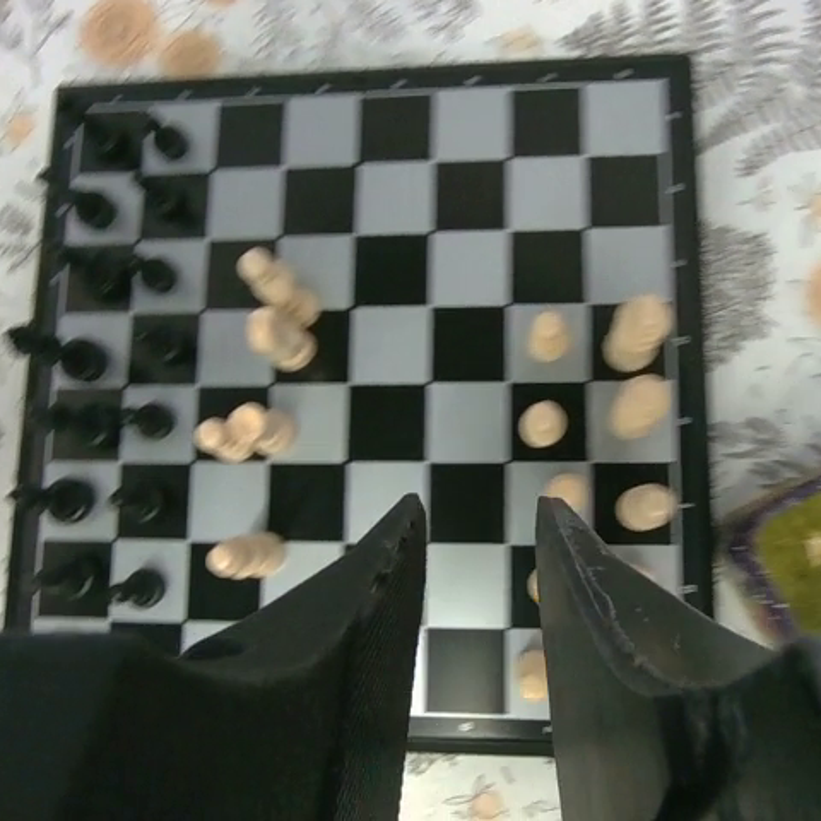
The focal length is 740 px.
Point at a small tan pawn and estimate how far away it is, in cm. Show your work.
Pixel: (647, 503)
Endpoints: (616, 507), (674, 507)
Size in the image = 674 - 616 = 58 px
Physical size ≈ 2.1 cm
Distance from the camera = focal length × physical size / size in the image = 740 × 2.1 / 58 = 26.8 cm
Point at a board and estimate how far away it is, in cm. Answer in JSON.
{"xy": [466, 195], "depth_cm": 30.6}
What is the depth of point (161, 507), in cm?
29.5
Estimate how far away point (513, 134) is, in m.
0.31
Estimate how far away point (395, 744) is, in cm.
9.5
